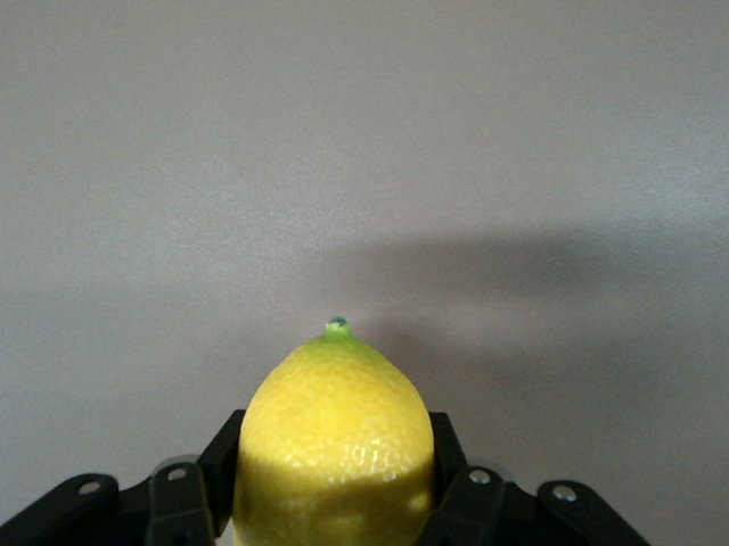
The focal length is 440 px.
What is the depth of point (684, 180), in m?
0.198
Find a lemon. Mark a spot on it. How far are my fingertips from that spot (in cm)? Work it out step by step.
Where the fingertips would meet: at (340, 444), depth ≈ 16.4 cm
Lemon: at (335, 469), depth ≈ 10.5 cm
Forward = object depth − fingertip depth = 10.5 − 16.4 = -5.9 cm
Right of the fingertips ≈ 0.3 cm
Down from the fingertips ≈ -1.6 cm
Distance = √(forward² + right² + down²) = √((-5.9)² + 0.3² + (-1.6)²) = 6.1 cm
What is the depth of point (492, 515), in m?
0.093
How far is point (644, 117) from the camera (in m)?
0.197
